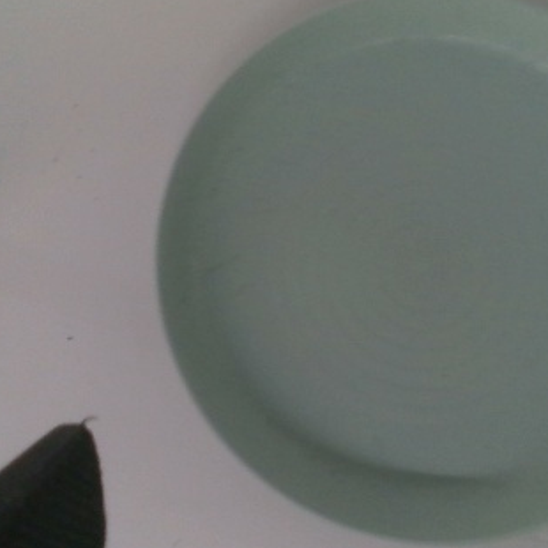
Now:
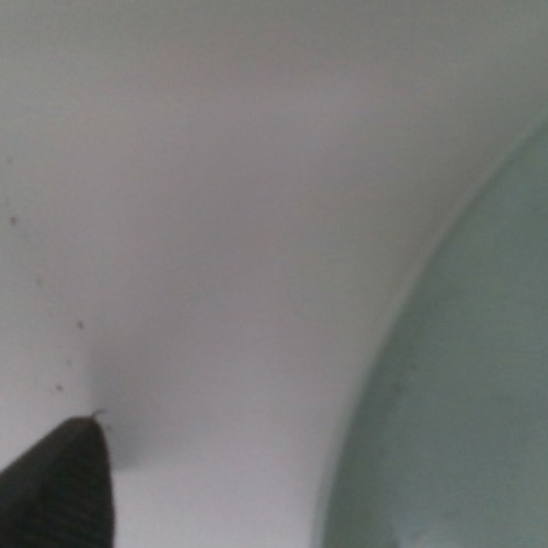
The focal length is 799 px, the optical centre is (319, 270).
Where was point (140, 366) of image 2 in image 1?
[110, 180]
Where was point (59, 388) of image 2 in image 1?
[76, 186]
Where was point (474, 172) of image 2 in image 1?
[253, 109]
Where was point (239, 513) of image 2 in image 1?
[141, 257]
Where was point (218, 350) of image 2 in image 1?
[142, 176]
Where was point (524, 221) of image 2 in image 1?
[270, 129]
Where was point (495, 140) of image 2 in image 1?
[262, 97]
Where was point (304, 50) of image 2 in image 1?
[191, 57]
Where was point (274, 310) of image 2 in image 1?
[168, 161]
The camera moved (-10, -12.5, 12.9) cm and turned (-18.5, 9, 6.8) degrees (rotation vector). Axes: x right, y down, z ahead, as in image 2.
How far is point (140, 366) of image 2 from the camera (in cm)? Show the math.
In image 1: (110, 180)
Lens distortion: small
With the camera's turn undone = (110, 180) rotated by (18.5, -9, -6.8) degrees = (-87, -77)
Shift in y = -77 - 366 = -443 px
Pixels from centre = -77 - 270 = -347 px
Depth = (focal length * move down - pixels from centre * move ahead) / shift = (799 * (-12.5) - (-347) * 12.9) / (-443) = (-9987.5 - (-4476.3)) / (-443) = -5511.2 / (-443) = 12.4 cm
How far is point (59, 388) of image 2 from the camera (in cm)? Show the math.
In image 1: (76, 186)
Lens distortion: small
With the camera's turn undone = (76, 186) rotated by (18.5, -9, -6.8) degrees = (-126, -66)
Shift in y = -66 - 388 = -454 px
Pixels from centre = -66 - 270 = -336 px
Depth = (focal length * move down - pixels from centre * move ahead) / shift = (799 * (-12.5) - (-336) * 12.9) / (-454) = (-9987.5 - (-4334.4)) / (-454) = -5653.1 / (-454) = 12.5 cm
